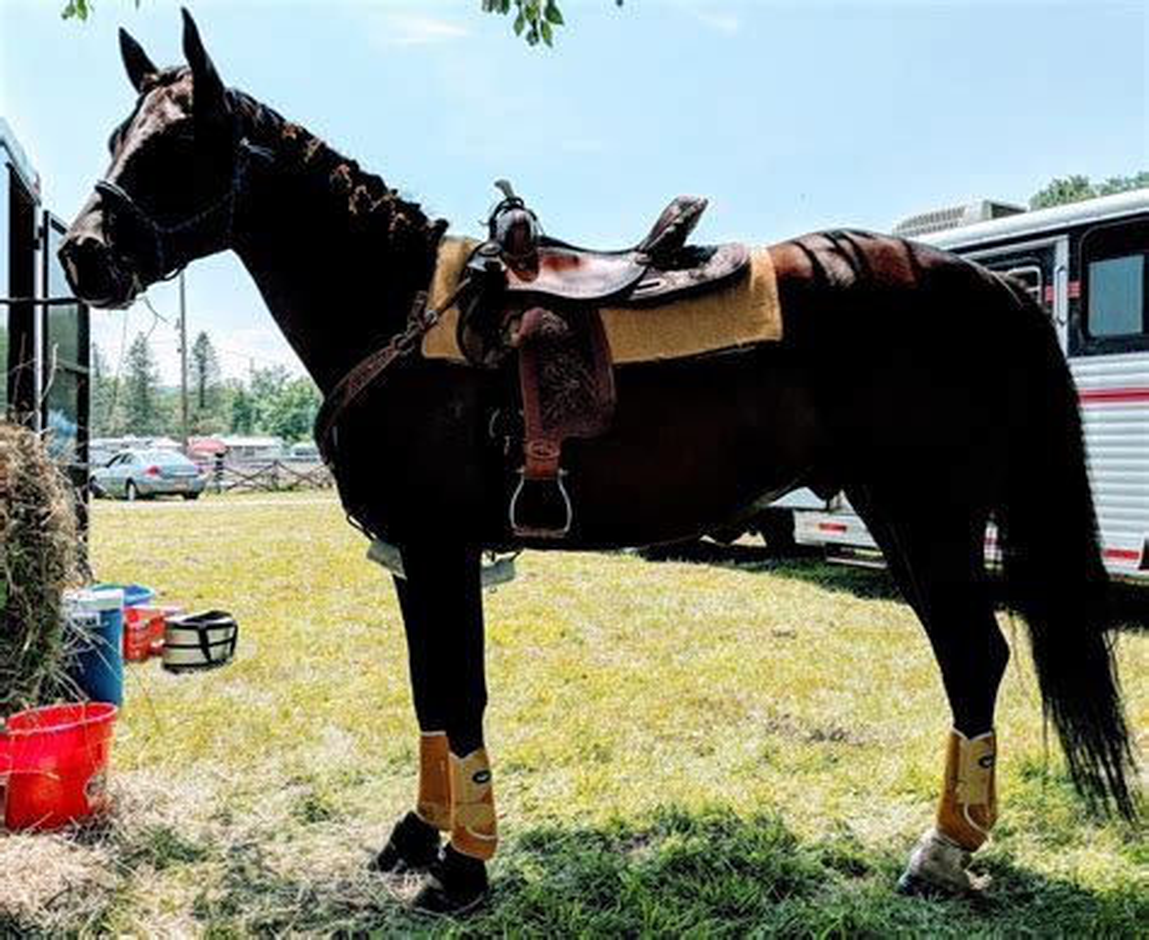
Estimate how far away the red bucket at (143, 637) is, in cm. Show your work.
Edges: (143, 605), (143, 661)
Physical span ≈ 33.4 cm
Apparent span = 661 − 605 = 56 px
Focal length ≈ 870 px
Distance = focal length × physical span ÷ apparent span = 870 × 33.4 ÷ 56 = 518.9 cm
